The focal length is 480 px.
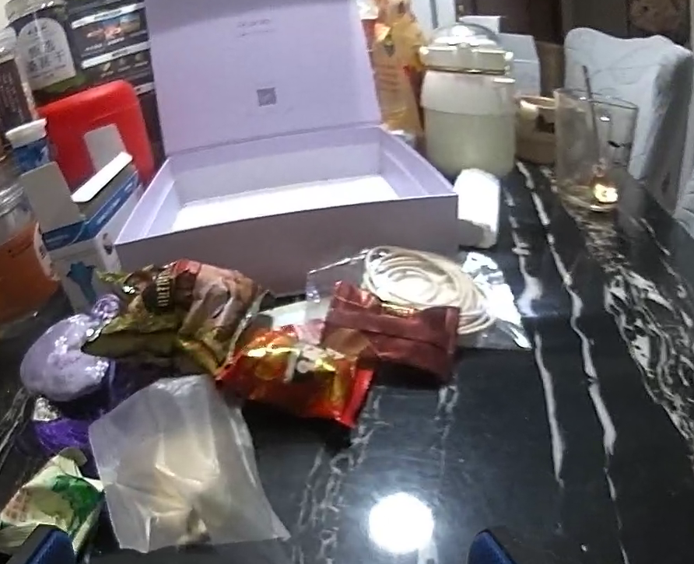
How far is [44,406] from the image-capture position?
210 mm

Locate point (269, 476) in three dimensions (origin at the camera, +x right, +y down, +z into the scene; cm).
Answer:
(-3.2, 8.2, 18.9)

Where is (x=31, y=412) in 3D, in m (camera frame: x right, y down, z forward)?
(-0.185, 0.070, 0.229)

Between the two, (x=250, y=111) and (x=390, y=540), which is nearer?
(x=390, y=540)

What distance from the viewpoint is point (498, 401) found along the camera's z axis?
22.1 centimetres

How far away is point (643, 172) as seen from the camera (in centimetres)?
56.2

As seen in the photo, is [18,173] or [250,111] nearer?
[18,173]

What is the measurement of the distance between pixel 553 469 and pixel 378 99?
42.0 cm

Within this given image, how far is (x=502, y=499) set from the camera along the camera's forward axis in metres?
0.173

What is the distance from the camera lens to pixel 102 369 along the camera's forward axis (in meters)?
0.225

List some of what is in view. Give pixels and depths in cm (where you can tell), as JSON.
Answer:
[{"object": "glass", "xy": [590, 145]}, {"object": "purple pouch", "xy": [64, 362], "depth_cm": 21.9}, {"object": "green packet", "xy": [49, 502], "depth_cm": 15.6}, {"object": "open lilac box", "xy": [282, 207]}, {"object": "clear bag", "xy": [181, 471]}, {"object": "black marble table", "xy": [594, 401], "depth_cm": 21.7}]

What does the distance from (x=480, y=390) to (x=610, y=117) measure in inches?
12.24

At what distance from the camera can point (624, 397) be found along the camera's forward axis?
0.218m

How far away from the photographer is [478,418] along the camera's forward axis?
212mm

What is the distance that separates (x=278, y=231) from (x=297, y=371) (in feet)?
0.370

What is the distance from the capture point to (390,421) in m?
0.213

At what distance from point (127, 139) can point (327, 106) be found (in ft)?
0.652

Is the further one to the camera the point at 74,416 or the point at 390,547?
the point at 74,416
